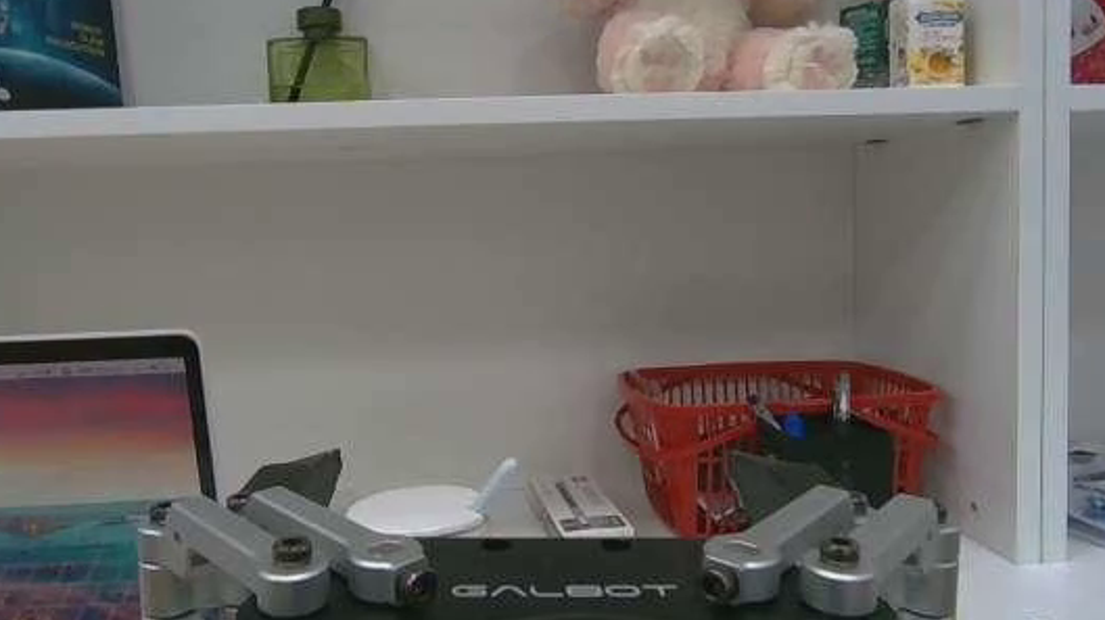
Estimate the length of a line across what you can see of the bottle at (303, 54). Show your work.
Real size ≈ 8.9 cm
Endpoints: (268, 54), (366, 54)
Size in pixels = 366 − 268 = 98 px
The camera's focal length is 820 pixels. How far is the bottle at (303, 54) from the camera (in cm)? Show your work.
Distance = focal length × real size / size in pixels = 820 × 8.9 / 98 = 74.5 cm
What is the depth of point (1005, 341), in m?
0.596
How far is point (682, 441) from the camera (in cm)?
64.1
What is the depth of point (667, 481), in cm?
65.8
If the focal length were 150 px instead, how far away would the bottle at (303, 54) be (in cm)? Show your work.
Distance = focal length × real size / size in pixels = 150 × 8.9 / 98 = 13.6 cm
